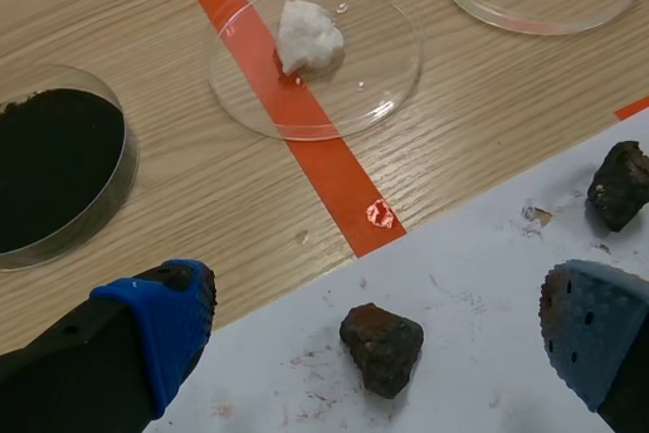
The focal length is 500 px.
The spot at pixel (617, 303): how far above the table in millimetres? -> About 69 millimetres.
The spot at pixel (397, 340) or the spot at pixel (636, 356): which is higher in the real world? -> The spot at pixel (636, 356).
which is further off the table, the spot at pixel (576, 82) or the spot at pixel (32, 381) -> The spot at pixel (32, 381).
